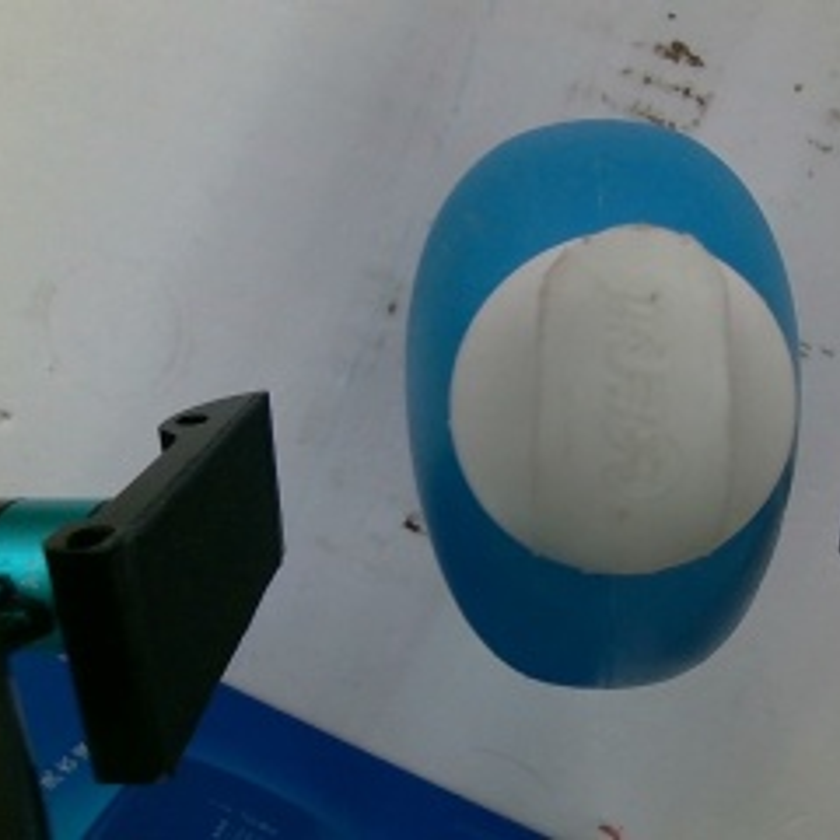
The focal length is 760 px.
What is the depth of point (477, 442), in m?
0.07
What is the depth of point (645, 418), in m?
0.06
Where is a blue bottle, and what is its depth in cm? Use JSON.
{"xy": [603, 376], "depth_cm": 6.2}
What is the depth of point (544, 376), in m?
0.06
